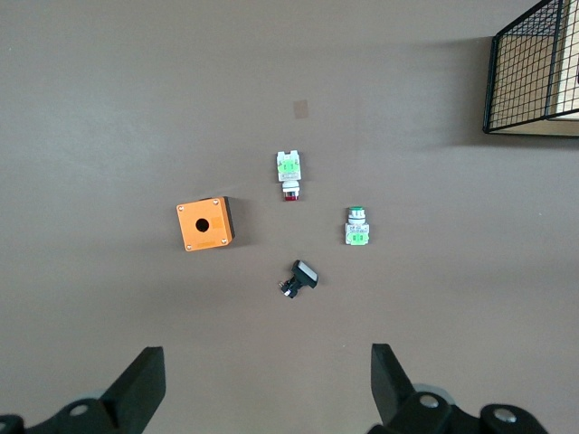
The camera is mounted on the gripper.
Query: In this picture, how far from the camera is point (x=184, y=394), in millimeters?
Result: approximately 668 mm
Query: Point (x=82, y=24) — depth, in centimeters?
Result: approximately 57.9 cm
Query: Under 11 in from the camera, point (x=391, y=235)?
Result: no
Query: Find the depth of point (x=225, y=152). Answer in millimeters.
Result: approximately 604 mm
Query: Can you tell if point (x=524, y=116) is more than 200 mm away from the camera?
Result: yes
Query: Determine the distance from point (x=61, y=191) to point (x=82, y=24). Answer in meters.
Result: approximately 0.284 m
